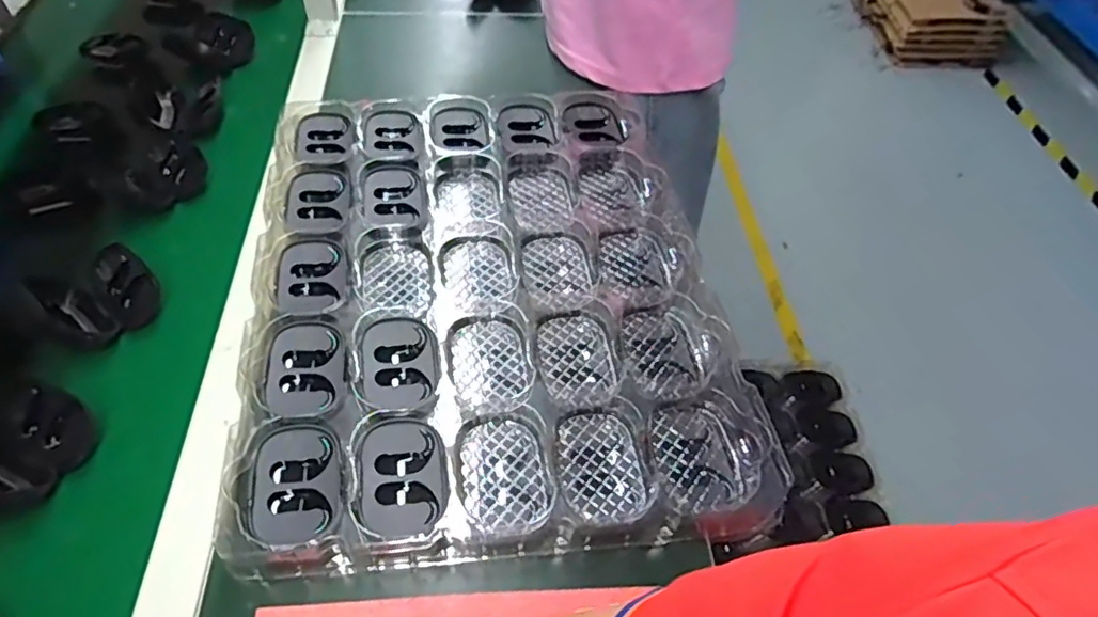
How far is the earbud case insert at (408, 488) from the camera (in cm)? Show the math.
Opposite edges: (400, 420), (400, 540)
Actual size ≈ 8.6 cm
Apparent size = 540 − 420 = 120 px
Focal length ≈ 630 px
Depth = focal length × actual size / apparent size = 630 × 8.6 / 120 = 45.1 cm
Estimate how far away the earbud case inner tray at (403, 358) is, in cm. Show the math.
Opposite edges: (397, 318), (397, 410)
Actual size ≈ 7.4 cm
Apparent size = 410 − 318 = 92 px
Depth = focal length × actual size / apparent size = 630 × 7.4 / 92 = 50.7 cm
